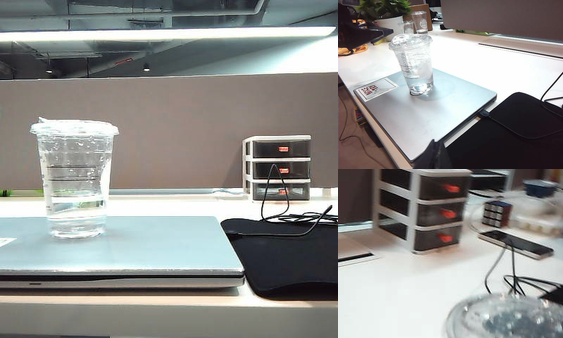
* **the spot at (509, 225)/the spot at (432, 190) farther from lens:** the spot at (509, 225)
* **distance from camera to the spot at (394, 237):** 702 millimeters
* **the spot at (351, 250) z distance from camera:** 632 millimeters
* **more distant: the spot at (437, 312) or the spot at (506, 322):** the spot at (437, 312)
